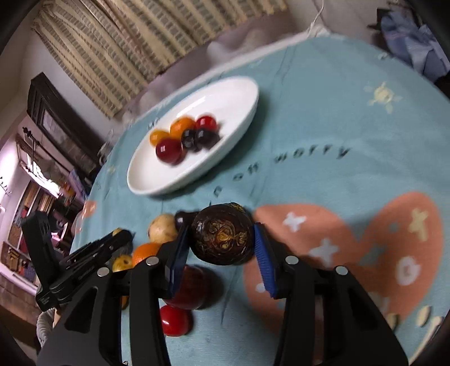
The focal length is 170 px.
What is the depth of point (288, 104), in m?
0.194
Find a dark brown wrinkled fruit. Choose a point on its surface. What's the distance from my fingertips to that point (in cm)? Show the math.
Where the fingertips would meet: pixel (224, 231), depth: about 12.9 cm
Dark brown wrinkled fruit: pixel (224, 234), depth: about 10.8 cm
Ahead = object depth - fingertip depth = 10.8 - 12.9 = -2.1 cm
Right of the fingertips: about 0.0 cm
Down from the fingertips: about -0.4 cm
Distance = sqrt(ahead^2 + right^2 + down^2) = sqrt((-2.1)^2 + 0.0^2 + (-0.4)^2) = 2.1 cm
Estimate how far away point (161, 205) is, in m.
0.219
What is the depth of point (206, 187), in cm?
18.7
